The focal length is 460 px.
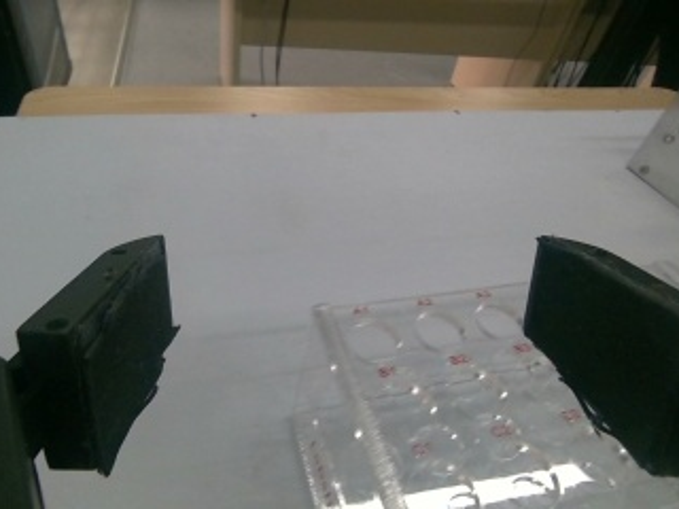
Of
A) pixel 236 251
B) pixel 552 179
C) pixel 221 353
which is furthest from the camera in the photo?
pixel 552 179

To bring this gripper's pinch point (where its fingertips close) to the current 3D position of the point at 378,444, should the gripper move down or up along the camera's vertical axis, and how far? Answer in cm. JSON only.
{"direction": "down", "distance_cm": 4.8}

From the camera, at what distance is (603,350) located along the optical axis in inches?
3.41

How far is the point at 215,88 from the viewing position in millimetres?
464

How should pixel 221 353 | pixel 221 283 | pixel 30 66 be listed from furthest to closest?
1. pixel 30 66
2. pixel 221 283
3. pixel 221 353

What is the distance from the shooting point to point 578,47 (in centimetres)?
169.8

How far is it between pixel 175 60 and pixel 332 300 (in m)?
2.219

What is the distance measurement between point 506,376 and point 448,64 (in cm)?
268.6

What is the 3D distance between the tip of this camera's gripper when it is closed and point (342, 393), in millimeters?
43

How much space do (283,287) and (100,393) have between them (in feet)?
0.615

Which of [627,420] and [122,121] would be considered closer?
[627,420]

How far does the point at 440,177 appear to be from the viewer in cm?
36.7

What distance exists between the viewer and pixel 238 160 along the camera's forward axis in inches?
13.28

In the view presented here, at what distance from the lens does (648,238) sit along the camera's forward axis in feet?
1.148

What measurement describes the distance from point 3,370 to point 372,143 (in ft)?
1.168

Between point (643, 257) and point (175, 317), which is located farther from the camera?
point (643, 257)

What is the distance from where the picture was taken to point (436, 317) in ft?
0.521

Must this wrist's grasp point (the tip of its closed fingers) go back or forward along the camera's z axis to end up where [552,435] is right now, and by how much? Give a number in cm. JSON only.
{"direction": "forward", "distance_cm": 2.7}

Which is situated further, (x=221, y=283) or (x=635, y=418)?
(x=221, y=283)

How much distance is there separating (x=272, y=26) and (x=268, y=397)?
1.465m

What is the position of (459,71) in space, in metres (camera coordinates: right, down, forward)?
(0.584, -0.904, 2.318)

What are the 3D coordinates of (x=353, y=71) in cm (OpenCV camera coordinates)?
(6.4, -91.2, 230.0)

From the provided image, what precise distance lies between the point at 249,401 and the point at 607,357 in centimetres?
15.1

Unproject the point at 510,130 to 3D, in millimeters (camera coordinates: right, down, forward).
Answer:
(160, -117, 449)

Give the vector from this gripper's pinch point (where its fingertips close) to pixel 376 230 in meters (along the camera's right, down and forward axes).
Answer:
(0.023, -0.018, 0.192)

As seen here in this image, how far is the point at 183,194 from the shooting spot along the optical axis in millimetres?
297

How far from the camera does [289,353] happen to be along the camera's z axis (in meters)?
0.223
